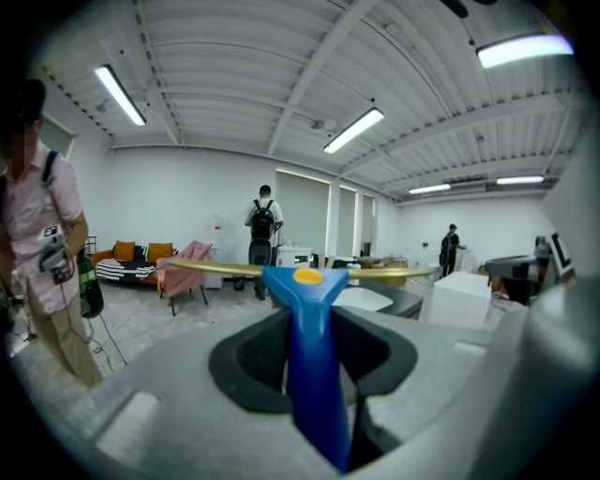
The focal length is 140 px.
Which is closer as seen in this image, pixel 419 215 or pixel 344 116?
pixel 344 116

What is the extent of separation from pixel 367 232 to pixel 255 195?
337.9cm

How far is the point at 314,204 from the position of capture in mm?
3416

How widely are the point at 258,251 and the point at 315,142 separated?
7.238ft

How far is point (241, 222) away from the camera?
102.44 inches

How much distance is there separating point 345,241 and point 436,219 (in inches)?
120.59

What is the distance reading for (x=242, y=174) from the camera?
2566mm

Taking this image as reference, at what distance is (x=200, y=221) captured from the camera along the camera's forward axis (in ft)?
7.42

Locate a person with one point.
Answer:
[42,273]

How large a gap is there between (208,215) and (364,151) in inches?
127.88

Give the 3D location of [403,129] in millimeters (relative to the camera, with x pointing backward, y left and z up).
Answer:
(-1600, -1519, 1685)

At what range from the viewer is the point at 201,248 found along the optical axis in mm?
1787

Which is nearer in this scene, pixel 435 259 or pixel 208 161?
pixel 208 161

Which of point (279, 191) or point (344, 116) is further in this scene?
point (279, 191)

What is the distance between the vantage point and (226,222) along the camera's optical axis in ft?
8.13

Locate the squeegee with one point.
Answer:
(307, 291)

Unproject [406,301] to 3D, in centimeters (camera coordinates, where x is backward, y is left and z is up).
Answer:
(-63.3, -54.6, -34.1)

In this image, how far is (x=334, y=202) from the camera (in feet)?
11.70

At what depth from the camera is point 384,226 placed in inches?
173.06
